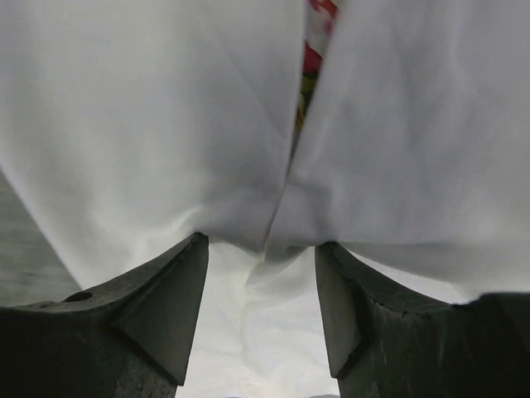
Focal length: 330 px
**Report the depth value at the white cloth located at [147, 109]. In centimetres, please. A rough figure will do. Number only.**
11

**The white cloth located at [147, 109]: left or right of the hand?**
left

